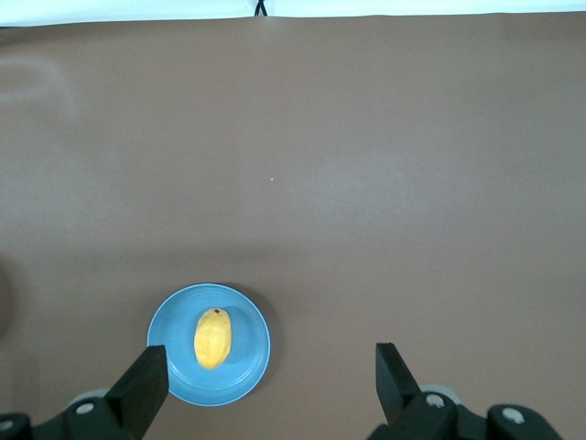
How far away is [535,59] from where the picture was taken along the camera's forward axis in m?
0.57

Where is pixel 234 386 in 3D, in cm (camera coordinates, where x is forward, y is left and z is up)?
(57.6, 9.9, -26.9)

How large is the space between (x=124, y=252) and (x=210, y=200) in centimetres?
16.9

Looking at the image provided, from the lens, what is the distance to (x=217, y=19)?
1.895 ft

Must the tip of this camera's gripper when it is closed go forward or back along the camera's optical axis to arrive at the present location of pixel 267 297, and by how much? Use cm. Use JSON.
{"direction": "forward", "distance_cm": 41.9}

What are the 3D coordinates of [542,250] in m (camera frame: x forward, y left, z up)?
(0.572, -0.403, -0.048)

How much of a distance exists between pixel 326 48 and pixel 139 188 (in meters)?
0.38

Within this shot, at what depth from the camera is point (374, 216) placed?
577 millimetres

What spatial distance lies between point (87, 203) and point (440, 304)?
1.995ft

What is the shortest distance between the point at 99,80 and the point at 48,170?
0.564 feet

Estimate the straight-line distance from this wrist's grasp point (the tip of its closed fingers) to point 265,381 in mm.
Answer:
470

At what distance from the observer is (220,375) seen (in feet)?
1.90

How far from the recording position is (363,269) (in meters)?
0.58

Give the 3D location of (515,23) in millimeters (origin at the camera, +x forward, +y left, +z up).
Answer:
(567, -355, 320)

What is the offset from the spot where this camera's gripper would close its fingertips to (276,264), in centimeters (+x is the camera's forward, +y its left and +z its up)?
(41.8, 1.9, -1.1)

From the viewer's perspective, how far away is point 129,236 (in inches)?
23.10

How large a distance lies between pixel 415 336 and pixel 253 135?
0.42 metres

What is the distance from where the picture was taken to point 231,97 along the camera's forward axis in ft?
1.90

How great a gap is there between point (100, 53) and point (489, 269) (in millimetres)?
733

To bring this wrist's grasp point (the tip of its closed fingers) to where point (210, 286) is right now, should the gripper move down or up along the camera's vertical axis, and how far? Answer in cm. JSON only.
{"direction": "down", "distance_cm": 4.5}

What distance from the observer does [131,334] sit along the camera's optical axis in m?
0.59

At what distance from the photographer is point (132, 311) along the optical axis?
0.59 meters
